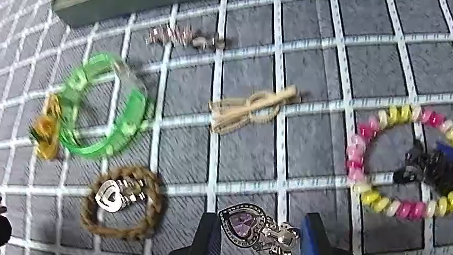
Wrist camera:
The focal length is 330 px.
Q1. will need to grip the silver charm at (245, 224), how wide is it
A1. 0.016 metres

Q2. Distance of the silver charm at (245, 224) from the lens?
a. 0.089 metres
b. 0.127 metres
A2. b. 0.127 metres

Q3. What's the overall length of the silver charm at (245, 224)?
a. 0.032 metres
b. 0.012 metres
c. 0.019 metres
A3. a. 0.032 metres

